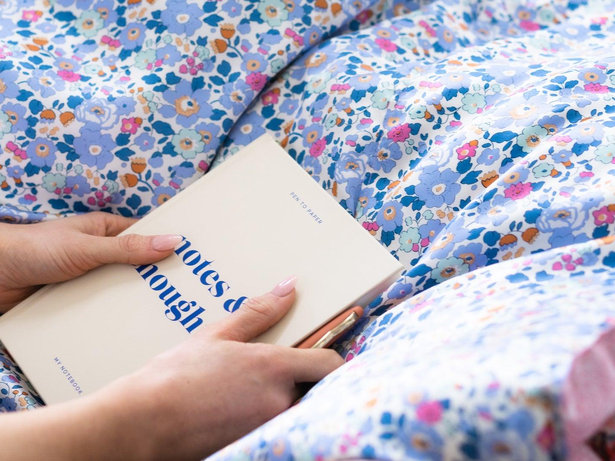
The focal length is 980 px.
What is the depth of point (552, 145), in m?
0.502
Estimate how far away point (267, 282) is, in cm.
53.3
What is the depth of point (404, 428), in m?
0.391
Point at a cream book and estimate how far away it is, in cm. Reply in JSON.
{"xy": [202, 276], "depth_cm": 54.3}
